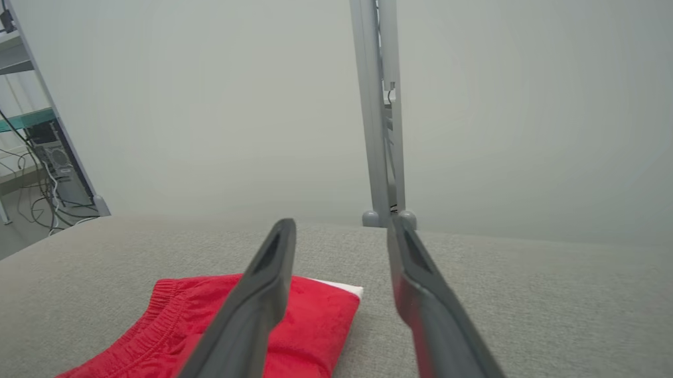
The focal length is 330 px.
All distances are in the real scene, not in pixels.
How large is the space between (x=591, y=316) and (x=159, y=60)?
89.5 centimetres

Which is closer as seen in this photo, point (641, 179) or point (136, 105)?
point (641, 179)

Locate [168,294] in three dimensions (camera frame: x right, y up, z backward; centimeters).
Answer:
(-13.0, -8.1, -25.0)

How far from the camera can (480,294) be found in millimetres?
274

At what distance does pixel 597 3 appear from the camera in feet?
1.436

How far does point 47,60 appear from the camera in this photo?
0.921 metres

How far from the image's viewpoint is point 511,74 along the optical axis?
20.34 inches

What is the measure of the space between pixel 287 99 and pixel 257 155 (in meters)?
0.163

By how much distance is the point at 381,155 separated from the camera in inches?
26.16

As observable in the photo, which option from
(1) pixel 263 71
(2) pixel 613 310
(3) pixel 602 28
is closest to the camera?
(2) pixel 613 310

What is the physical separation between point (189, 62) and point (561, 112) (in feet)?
2.416

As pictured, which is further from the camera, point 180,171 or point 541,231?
point 180,171

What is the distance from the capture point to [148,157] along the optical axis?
931mm

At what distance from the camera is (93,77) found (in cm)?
87.8

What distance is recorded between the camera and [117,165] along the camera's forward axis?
3.299 ft

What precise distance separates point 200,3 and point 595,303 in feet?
2.581

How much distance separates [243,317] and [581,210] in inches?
25.71

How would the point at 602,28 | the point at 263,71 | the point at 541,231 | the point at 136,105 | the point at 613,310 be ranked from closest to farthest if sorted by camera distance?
1. the point at 613,310
2. the point at 602,28
3. the point at 541,231
4. the point at 263,71
5. the point at 136,105

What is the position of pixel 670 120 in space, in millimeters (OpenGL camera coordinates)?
(479, 99, -453)

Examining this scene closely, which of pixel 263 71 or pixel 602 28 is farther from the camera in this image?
pixel 263 71

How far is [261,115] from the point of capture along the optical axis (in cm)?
72.3

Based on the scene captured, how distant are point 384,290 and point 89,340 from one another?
10.21 inches

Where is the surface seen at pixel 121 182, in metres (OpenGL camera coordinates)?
(-0.683, 0.022, -1.035)
